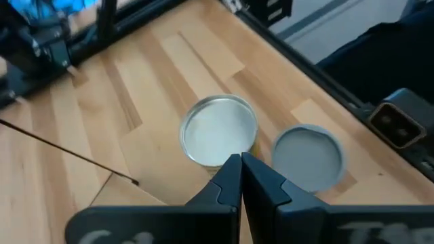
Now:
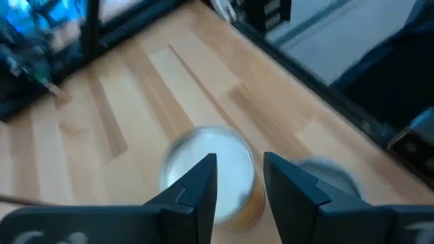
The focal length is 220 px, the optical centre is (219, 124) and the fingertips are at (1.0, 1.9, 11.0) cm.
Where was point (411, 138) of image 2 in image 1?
[386, 111]
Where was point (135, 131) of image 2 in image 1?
[148, 108]
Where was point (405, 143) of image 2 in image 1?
[381, 116]
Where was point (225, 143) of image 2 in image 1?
[233, 107]
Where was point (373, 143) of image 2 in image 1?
[356, 120]
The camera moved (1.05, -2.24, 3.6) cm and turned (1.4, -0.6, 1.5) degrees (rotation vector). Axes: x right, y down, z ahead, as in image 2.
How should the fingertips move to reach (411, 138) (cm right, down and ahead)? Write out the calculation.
Match in image 1: (386, 111)
Lens distortion: small
Corrected for the turn = (386, 111) rotated by (-1.4, 0.6, -1.5) degrees = (389, 112)
Disparity in y = 112 - 138 = -26 px
Pixels from centre = 112 - 124 = -12 px
Depth = (focal length * move down - pixels from centre * move ahead) / disparity = (220 * (-2.24) - (-12) * 3.6) / (-26) = (-492.8 - (-43.2)) / (-26) = -449.6 / (-26) = 17.3 cm
Right of the camera ~ 15.4 cm
Down from the camera ~ 1.1 cm
From the fingertips = (right, down, depth) - fingertips = (15.4, 1.1, 17.3) - (1.0, 1.9, 11.0) = (14.4, -0.8, 6.3) cm
Between the fingers? no
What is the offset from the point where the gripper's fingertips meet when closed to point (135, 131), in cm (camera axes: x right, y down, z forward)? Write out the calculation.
Match in image 1: (148, 108)
Lens distortion: small
Corrected for the turn = (148, 108) rotated by (-1.4, 0.6, -1.5) degrees = (150, 115)
Disparity in y = 115 - 131 = -16 px
Pixels from centre = 115 - 124 = -9 px
Depth = (focal length * move down - pixels from centre * move ahead) / disparity = (220 * (-2.24) - (-9) * 3.6) / (-16) = (-492.8 - (-32.4)) / (-16) = -460.4 / (-16) = 28.8 cm
Right of the camera = (x - centre x) * depth / focal length = (135 - 219) * 28.8 / 220 = -11.0 cm
Down from the camera = (y - centre y) * depth / focal length = (131 - 124) * 28.8 / 220 = 0.9 cm
From the fingertips = (right, down, depth) - fingertips = (-11.0, 0.9, 28.8) - (1.0, 1.9, 11.0) = (-12.0, -1.0, 17.8) cm
Between the fingers? no
